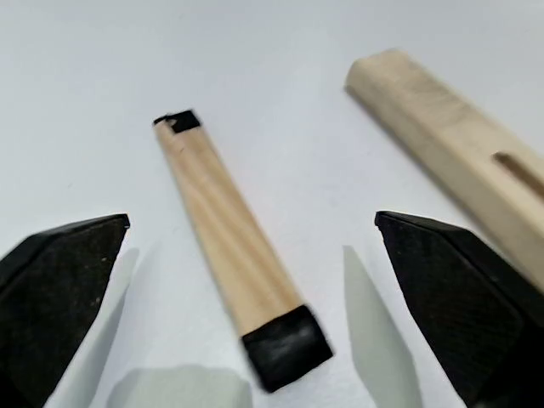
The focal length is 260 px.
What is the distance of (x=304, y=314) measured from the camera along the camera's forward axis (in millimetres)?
98

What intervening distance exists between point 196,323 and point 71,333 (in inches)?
1.71

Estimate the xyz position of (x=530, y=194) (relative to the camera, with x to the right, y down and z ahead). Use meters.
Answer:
(0.121, -0.009, 0.118)

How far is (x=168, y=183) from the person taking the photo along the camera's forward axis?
0.459 feet

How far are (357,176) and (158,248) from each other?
111 millimetres

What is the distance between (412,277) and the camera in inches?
3.08

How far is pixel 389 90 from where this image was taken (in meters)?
0.162

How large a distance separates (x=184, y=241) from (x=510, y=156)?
0.557ft

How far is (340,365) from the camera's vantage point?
0.095 metres

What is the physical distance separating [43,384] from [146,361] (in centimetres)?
4.0

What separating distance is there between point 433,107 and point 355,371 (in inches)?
5.88

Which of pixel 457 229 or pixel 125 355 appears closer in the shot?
pixel 457 229

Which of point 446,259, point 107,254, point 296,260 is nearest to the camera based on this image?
point 446,259

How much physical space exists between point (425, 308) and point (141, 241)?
11.6cm

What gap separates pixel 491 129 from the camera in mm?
143

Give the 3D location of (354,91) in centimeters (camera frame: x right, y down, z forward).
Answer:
(6.2, -8.8, 18.6)

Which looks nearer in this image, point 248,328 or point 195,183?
point 248,328

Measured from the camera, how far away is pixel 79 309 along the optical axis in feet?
0.238

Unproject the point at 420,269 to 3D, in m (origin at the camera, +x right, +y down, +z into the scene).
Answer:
(0.044, 0.016, 0.074)

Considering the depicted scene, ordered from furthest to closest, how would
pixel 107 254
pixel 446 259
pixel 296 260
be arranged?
1. pixel 296 260
2. pixel 107 254
3. pixel 446 259

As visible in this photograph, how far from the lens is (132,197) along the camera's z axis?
0.135 meters

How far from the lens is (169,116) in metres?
0.159

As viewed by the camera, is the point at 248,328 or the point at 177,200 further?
the point at 177,200
